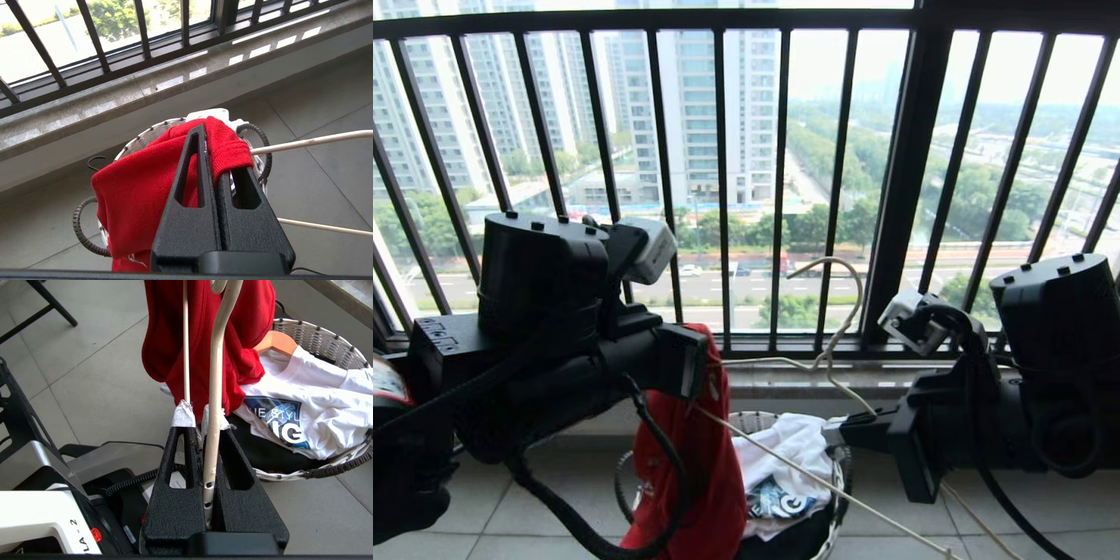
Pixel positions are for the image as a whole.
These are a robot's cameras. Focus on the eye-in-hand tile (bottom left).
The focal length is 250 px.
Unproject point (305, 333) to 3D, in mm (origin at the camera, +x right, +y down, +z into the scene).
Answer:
(262, -190, 562)

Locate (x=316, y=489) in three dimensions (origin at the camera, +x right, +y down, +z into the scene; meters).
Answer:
(0.380, 0.205, 0.749)

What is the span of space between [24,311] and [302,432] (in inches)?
53.49

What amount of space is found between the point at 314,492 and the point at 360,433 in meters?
0.37

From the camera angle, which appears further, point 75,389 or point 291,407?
point 75,389

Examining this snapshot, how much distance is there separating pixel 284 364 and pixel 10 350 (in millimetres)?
1213

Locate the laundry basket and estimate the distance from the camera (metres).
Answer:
[319,338], 0.550 metres

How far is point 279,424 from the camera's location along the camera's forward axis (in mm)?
485

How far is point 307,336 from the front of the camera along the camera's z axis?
563mm

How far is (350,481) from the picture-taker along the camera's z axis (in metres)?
0.74

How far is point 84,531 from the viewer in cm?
35.8

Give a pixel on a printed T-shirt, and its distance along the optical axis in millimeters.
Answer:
(319, 408), 483 millimeters

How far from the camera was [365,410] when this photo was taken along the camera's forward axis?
44.0 centimetres

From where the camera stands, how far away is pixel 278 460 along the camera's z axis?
482 millimetres

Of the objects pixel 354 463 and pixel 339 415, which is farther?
pixel 339 415

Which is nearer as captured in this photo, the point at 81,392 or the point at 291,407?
the point at 291,407

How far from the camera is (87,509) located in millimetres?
395

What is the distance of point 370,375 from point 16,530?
592mm

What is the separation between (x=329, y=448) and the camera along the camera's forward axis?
0.45 metres
